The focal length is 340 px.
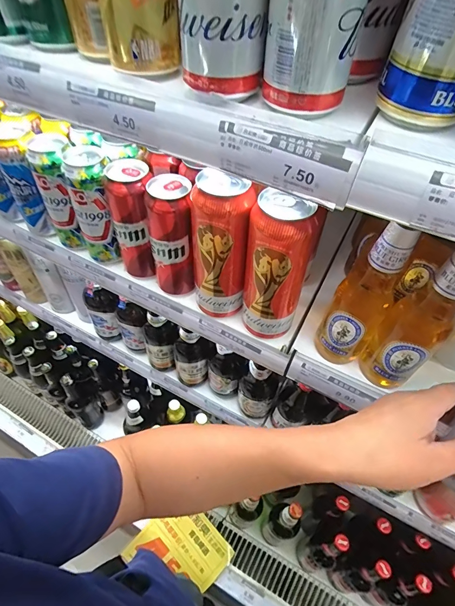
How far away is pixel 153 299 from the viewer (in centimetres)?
52.6

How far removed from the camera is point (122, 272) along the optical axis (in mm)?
554

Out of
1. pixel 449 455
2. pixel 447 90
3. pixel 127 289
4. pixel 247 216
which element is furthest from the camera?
pixel 127 289

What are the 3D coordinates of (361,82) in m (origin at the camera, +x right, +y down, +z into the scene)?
(0.127, -0.210, 0.320)

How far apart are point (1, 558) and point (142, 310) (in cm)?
54.0

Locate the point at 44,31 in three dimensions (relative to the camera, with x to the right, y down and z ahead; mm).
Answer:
(-200, -298, 368)

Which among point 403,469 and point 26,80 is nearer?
point 403,469

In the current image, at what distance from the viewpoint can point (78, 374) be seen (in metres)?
1.040

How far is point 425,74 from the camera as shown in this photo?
0.758 feet

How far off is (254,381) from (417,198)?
0.451 m

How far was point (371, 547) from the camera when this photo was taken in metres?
0.763

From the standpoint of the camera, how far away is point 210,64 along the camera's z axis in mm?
256

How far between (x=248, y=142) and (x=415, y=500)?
68.5cm

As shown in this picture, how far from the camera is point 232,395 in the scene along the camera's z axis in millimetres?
734

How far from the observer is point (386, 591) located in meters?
0.707

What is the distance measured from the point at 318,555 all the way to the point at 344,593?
20.1cm

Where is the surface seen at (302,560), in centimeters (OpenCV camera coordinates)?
(19.1, 65.7, 85.8)

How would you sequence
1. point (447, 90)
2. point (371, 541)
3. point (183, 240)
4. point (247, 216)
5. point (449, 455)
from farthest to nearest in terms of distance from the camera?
point (371, 541)
point (183, 240)
point (247, 216)
point (449, 455)
point (447, 90)

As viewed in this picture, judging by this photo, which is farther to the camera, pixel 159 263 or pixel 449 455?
pixel 159 263

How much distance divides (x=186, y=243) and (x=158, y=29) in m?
0.218

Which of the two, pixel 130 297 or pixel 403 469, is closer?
pixel 403 469

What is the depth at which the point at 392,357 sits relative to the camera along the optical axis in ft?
1.232

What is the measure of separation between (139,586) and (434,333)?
49.2 cm
